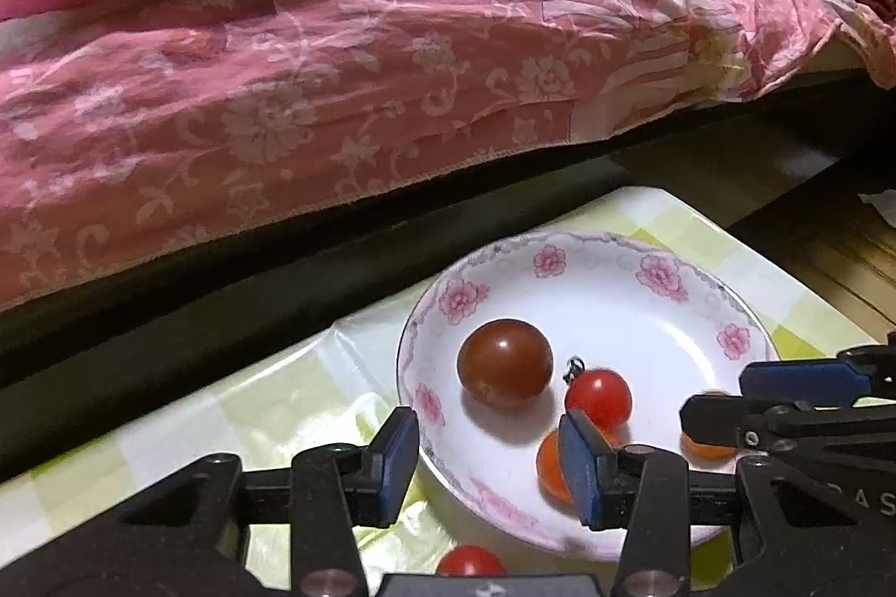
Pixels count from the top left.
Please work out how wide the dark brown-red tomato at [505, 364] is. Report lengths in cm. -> 4.3 centimeters
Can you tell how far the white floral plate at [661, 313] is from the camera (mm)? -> 295 millimeters
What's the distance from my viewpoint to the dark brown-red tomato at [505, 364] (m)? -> 0.233 meters
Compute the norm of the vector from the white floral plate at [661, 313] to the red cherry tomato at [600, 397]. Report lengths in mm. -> 86 millimeters
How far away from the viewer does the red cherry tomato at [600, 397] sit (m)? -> 0.231 meters
